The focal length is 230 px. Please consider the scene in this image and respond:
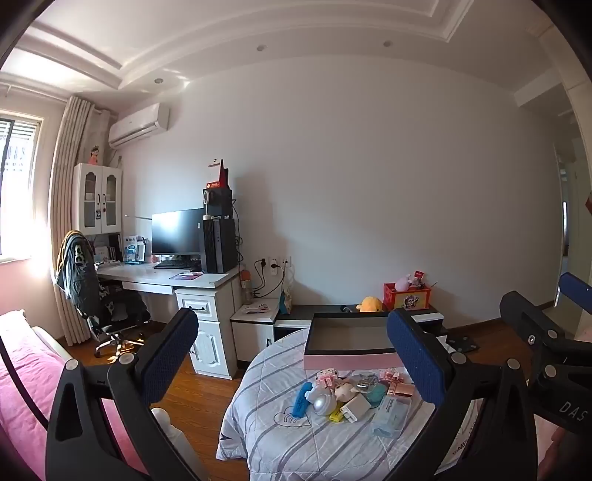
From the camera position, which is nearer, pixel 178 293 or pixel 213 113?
pixel 178 293

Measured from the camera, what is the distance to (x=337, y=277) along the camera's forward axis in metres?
1.710

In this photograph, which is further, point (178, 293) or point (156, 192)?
point (156, 192)

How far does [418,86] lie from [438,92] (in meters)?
0.219

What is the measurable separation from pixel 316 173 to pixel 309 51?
3.900 feet

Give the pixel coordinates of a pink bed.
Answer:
(39, 373)

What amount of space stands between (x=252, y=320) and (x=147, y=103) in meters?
2.556

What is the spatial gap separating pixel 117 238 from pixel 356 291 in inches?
95.59

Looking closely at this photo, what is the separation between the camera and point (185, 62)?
55.51 inches

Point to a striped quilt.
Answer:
(281,444)

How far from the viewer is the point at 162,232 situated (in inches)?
67.26

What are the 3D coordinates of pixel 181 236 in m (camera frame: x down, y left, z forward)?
(-0.054, 0.876, 1.685)

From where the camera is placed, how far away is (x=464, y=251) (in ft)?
5.076

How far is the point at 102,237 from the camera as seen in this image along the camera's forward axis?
1.837 meters

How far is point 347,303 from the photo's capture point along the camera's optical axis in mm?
1713

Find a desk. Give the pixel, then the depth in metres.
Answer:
[167,278], 1.379 metres

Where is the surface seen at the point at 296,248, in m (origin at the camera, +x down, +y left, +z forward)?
(0.036, -0.045, 1.735)

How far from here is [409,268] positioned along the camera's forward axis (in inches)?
64.16

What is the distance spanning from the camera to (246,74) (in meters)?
1.672

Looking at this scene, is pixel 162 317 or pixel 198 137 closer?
pixel 198 137
